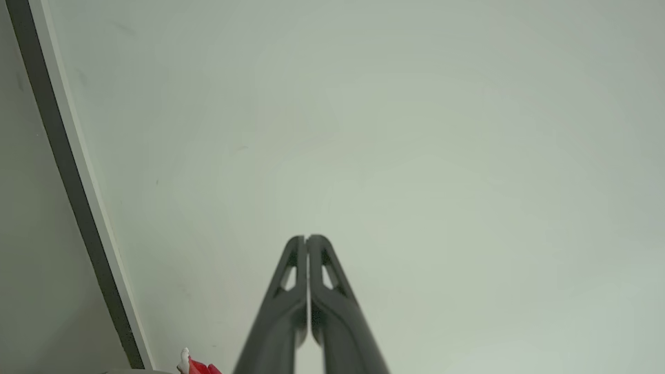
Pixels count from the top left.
> What's the camera's distance to the surface at (117, 337)? A rough figure will do.
I'd estimate 84 cm.
> Is the surface at (171, 227) farther from the camera than the surface at (545, 347)?
no
> What distance is there between the surface at (545, 347) and the surface at (269, 195)? A rough figure will do.
approx 85 cm
> Determine whether the surface at (278, 156) is located at a distance greater than 40 cm from the camera.
yes
> Can you tell how far the surface at (269, 195) is from the camera? A rough figure will do.
Approximately 70 cm.
> For this image, determine the depth of the surface at (499, 210). A rough figure will do.
74 cm from the camera.
